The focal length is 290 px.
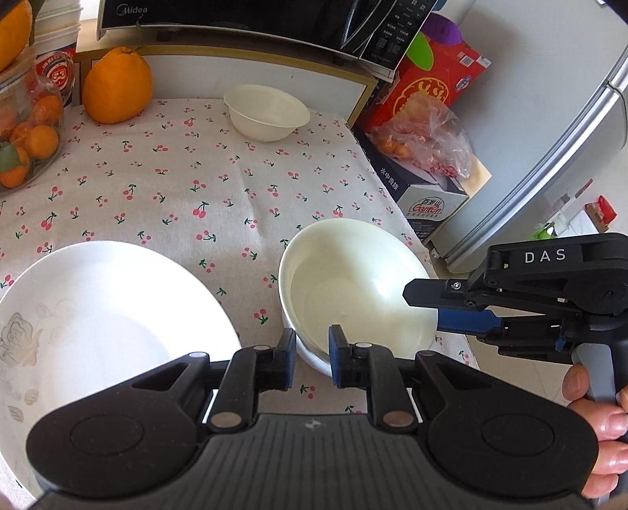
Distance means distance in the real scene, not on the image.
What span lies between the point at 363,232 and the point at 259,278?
91mm

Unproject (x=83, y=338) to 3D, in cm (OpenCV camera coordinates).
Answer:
(-15.6, 5.0, 15.1)

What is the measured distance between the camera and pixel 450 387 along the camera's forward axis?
0.226ft

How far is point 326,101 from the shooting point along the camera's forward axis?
0.455 metres

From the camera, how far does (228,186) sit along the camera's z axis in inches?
10.89

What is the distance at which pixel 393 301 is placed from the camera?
207 millimetres

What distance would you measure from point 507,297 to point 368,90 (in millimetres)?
483

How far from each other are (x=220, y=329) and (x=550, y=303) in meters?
0.175

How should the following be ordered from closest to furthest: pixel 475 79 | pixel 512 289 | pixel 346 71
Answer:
pixel 512 289
pixel 346 71
pixel 475 79

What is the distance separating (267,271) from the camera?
240 millimetres

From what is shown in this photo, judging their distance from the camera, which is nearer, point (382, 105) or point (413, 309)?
point (413, 309)

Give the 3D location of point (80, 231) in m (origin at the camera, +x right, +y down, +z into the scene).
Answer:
(-0.194, -0.029, 0.187)

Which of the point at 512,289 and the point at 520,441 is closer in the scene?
the point at 520,441

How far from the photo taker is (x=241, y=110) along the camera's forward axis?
33.6cm

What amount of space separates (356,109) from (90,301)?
526 mm

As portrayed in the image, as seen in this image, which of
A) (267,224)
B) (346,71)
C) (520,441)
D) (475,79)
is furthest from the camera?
(475,79)

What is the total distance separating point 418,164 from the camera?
60.7cm

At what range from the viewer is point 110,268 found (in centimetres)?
15.4

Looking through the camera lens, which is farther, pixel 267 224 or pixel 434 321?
pixel 267 224

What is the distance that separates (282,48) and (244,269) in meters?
0.375

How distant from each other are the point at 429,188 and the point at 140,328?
615mm

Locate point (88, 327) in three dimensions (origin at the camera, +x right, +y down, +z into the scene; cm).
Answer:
(-15.6, 4.3, 15.7)

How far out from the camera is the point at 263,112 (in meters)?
0.359
